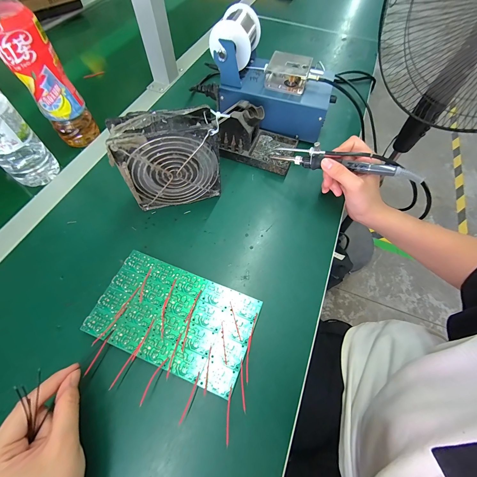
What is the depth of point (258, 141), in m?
0.343
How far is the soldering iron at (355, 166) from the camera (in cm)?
31.4
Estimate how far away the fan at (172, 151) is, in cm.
31.0
